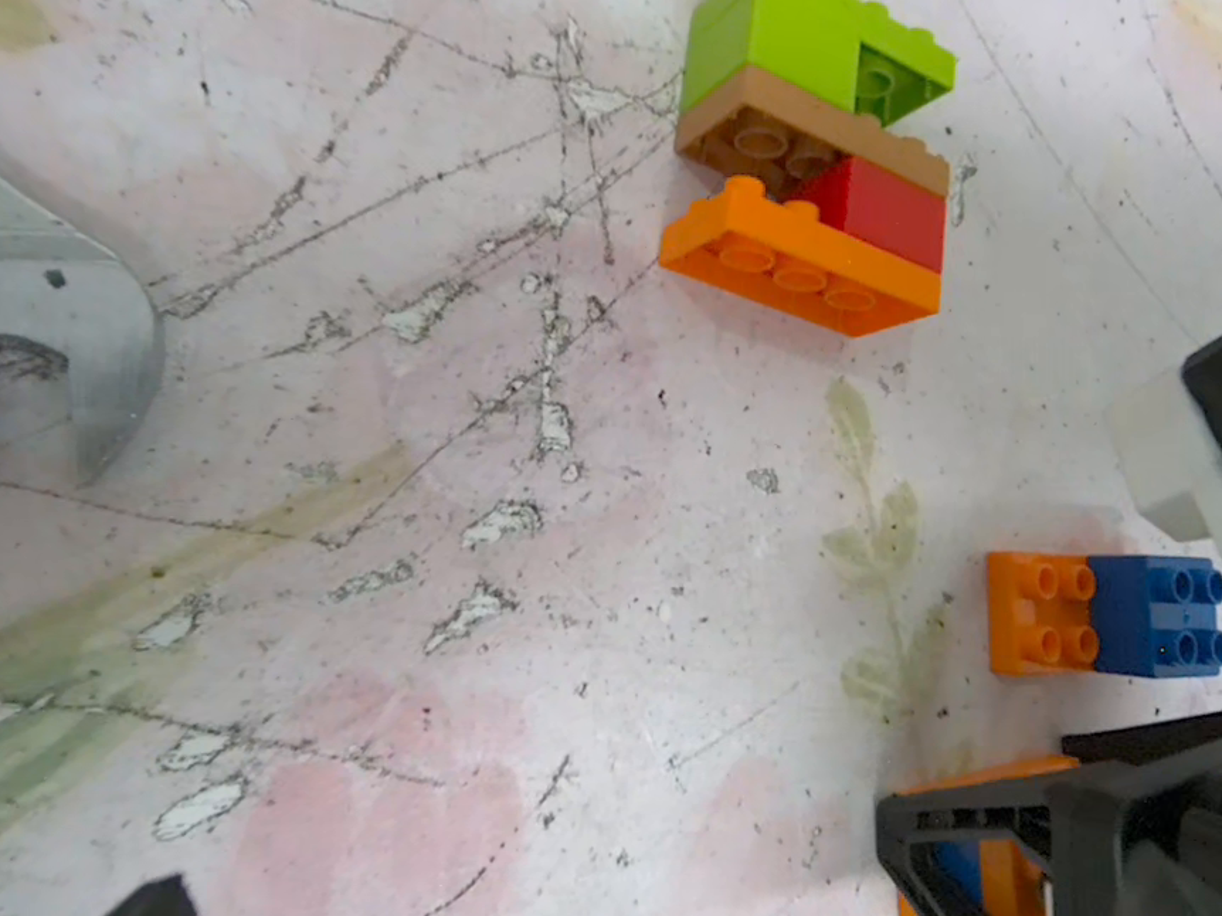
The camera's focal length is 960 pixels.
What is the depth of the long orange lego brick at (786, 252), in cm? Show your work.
Physical size ≈ 6.5 cm
Endpoints: (686, 214), (936, 310)
Size in pixels = √((936 − 686)² + (310 − 214)²) = 268 px
Distance = focal length × physical size ÷ size in pixels = 960 × 6.5 ÷ 268 = 23.3 cm
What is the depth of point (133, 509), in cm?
17.1
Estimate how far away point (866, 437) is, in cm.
25.9
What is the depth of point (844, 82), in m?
0.229
